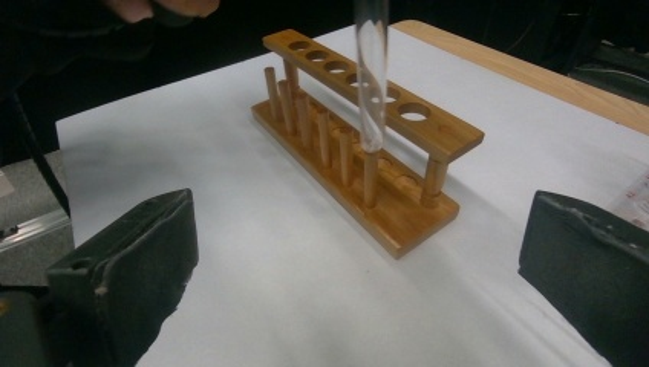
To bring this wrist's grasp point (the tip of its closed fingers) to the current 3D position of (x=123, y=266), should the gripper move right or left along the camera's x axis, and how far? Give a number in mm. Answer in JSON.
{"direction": "left", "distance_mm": 46}

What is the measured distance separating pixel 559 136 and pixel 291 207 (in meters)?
0.28

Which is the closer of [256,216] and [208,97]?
[256,216]

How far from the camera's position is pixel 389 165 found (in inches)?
11.83

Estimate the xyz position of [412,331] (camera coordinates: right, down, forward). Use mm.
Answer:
(56, 95, 211)

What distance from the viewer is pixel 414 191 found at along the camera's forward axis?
0.28 metres

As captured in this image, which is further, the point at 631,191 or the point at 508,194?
the point at 508,194

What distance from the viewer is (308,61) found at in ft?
0.98

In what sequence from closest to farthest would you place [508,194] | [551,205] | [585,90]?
[551,205] < [508,194] < [585,90]

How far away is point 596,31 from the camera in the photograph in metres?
1.44

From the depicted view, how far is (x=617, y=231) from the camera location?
0.210 ft

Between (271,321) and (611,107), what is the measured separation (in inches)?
18.11

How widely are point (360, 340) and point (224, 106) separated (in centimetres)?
31.9

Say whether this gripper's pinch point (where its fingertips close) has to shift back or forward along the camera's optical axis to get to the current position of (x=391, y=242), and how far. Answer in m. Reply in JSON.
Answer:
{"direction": "forward", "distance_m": 0.130}

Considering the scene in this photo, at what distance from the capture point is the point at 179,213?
79mm

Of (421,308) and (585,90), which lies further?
(585,90)

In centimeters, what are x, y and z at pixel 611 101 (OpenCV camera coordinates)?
(35.5, -10.0, 40.8)

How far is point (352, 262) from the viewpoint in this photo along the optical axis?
0.25 m

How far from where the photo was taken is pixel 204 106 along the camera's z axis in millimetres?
419

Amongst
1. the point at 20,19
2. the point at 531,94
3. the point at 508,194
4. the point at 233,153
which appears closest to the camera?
the point at 20,19

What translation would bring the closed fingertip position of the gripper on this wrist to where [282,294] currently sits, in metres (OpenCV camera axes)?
(-0.038, 0.072, 0.122)

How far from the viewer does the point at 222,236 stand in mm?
273

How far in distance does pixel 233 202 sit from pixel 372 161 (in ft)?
0.45

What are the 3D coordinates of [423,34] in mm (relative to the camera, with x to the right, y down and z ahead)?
(174, -260, 580)

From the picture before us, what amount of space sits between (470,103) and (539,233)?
0.35 m

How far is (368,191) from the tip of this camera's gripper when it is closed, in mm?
143
